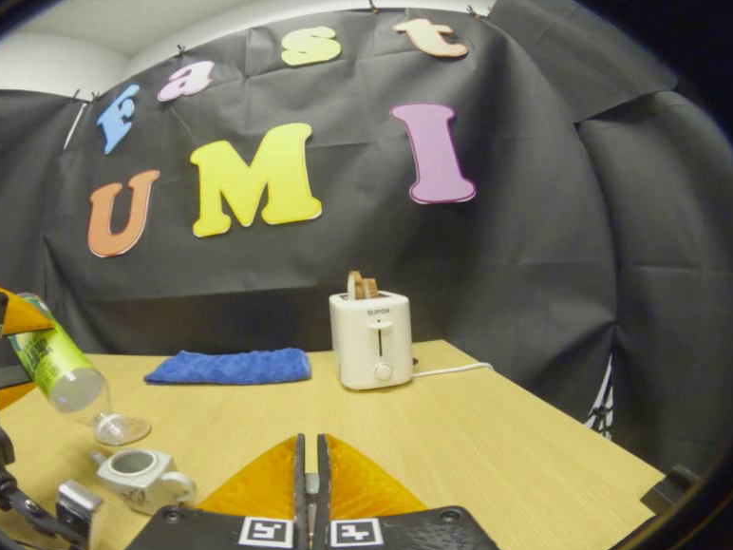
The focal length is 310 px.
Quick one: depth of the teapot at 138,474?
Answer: About 0.123 m
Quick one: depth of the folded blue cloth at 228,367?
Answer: About 0.546 m
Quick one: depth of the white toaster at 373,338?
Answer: About 0.460 m
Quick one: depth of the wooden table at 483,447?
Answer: About 0.258 m
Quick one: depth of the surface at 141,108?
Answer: About 0.739 m
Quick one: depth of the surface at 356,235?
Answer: About 0.684 m
